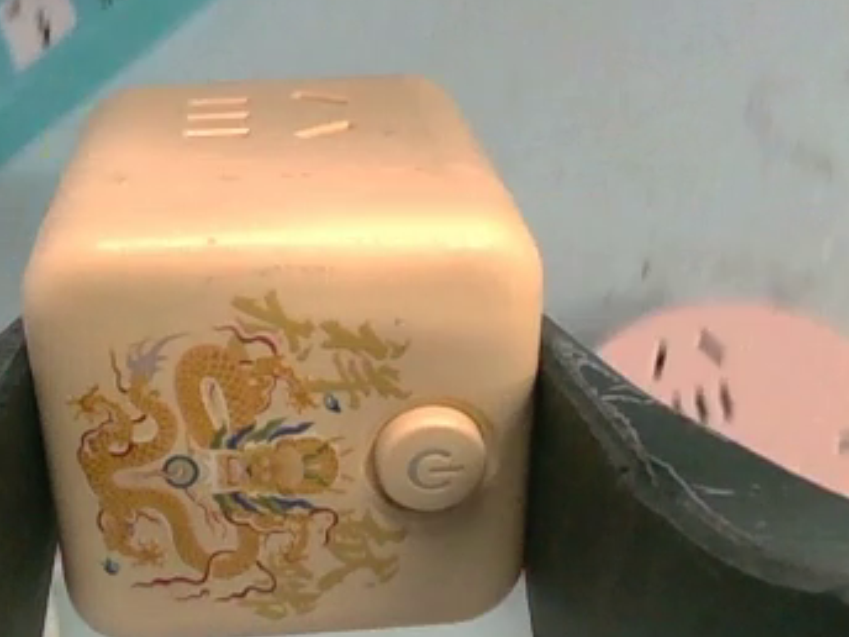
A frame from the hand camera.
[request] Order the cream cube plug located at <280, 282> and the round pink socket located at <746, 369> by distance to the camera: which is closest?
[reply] The cream cube plug.
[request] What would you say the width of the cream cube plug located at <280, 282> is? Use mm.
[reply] 54 mm.
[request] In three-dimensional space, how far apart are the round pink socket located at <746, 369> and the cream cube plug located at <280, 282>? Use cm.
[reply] 20.5 cm.
